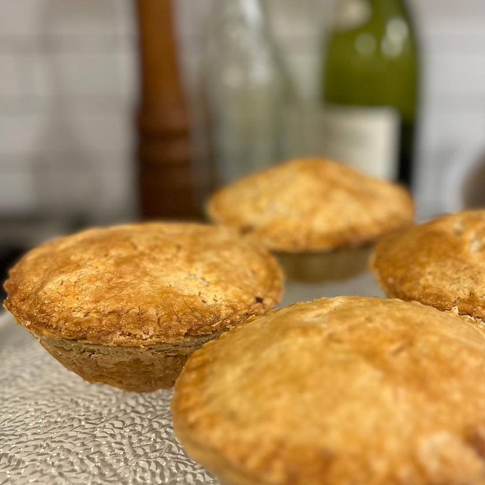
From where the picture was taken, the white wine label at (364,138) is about 563 millimeters away.
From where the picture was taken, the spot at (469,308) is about 375 millimeters away.
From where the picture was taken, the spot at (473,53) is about 614 millimeters away.
